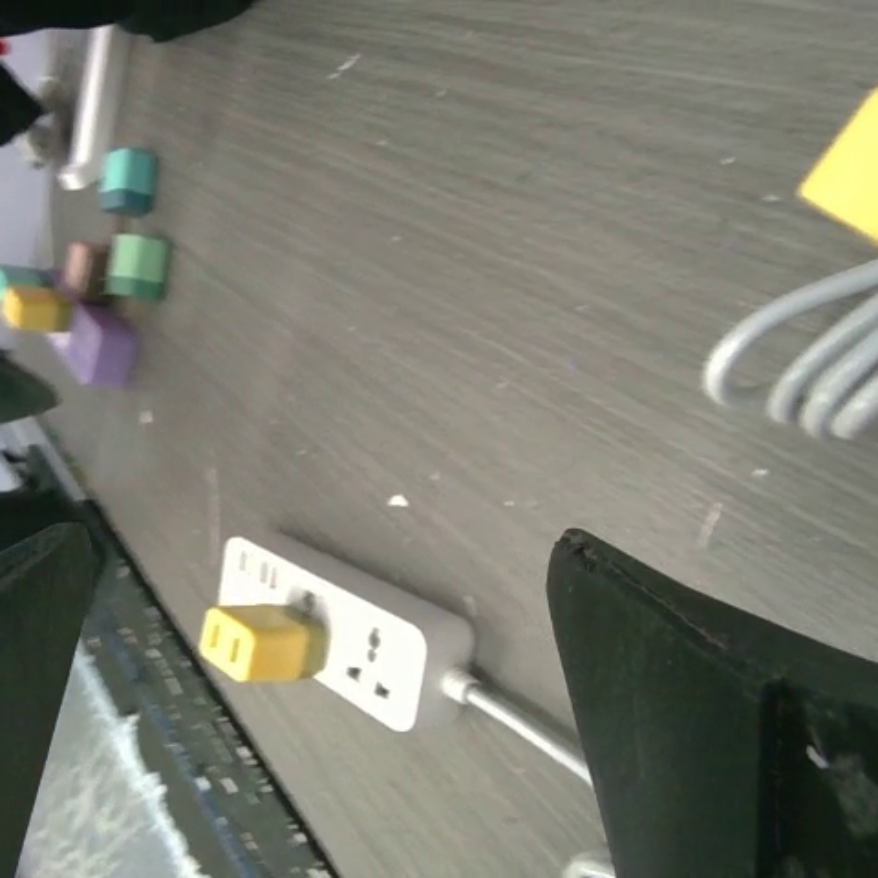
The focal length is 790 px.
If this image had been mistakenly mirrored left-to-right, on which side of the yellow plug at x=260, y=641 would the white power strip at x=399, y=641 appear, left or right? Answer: Left
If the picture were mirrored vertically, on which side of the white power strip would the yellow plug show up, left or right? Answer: Left
